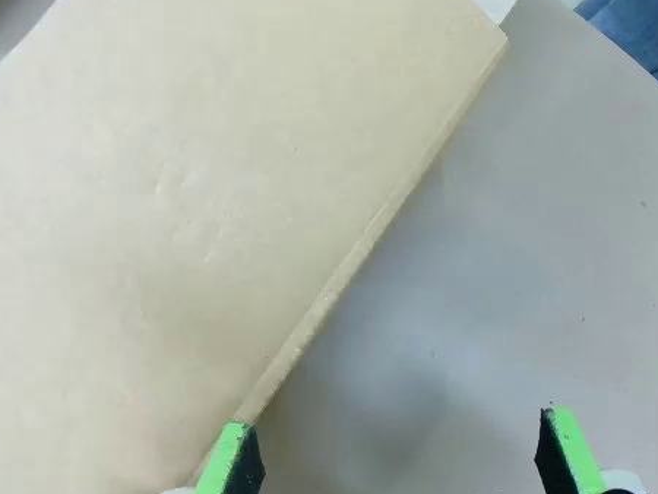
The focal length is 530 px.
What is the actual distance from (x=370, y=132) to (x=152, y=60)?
66 mm

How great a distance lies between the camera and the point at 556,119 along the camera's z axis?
0.289m

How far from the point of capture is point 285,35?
0.146 m

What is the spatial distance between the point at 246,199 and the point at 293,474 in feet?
0.511

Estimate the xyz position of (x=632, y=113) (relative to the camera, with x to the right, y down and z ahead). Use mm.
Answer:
(192, -89, 294)

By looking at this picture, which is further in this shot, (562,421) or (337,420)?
(337,420)

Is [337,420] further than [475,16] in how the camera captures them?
Yes

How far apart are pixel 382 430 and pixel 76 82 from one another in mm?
202

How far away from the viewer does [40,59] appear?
0.125 metres

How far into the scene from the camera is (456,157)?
0.279m

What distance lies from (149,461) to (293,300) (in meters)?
0.062

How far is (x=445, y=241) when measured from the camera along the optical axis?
0.268m

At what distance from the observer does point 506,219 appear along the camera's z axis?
273mm

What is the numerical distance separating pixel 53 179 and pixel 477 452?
8.85 inches

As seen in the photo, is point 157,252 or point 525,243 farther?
point 525,243

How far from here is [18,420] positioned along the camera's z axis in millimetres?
123

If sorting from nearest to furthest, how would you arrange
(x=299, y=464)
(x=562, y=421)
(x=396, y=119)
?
(x=562, y=421) < (x=396, y=119) < (x=299, y=464)

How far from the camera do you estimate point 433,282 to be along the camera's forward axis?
0.263 m

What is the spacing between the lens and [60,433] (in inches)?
4.98

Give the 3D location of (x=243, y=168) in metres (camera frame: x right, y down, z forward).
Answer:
(-0.024, -0.021, 0.143)

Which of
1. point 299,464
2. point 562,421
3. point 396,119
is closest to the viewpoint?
point 562,421

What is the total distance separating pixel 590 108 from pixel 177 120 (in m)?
0.258

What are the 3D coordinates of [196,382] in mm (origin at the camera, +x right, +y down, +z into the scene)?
(-37, 37, 139)
